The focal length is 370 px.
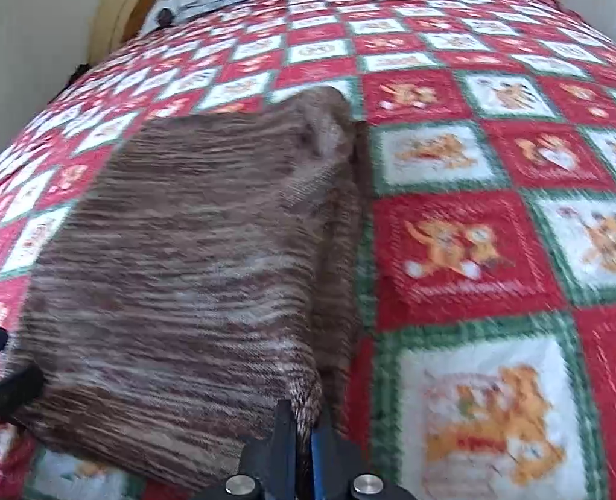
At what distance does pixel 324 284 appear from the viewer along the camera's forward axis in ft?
0.520

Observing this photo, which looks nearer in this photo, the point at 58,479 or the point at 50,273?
the point at 58,479

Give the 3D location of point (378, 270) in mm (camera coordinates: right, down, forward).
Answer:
(34, 9, 177)

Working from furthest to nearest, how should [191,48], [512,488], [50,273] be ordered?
[191,48] > [50,273] > [512,488]

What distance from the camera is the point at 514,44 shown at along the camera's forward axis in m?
0.402

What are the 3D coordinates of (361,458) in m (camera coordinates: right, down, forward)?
(0.014, 0.051, 0.081)

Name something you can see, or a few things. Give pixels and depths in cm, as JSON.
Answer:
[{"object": "brown striped knit garment", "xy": [185, 274], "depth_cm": 16.7}]

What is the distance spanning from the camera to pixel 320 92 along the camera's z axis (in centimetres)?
25.2

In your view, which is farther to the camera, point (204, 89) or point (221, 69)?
point (221, 69)

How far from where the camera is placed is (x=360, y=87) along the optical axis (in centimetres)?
33.5

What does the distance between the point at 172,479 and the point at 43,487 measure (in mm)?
92

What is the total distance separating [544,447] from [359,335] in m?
0.089

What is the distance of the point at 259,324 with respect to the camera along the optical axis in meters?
0.139

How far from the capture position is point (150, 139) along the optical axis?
10.02 inches

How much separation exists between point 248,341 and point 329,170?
10.5 cm

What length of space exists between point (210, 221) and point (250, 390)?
0.096m

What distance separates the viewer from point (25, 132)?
0.772 metres

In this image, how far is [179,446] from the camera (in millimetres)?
121
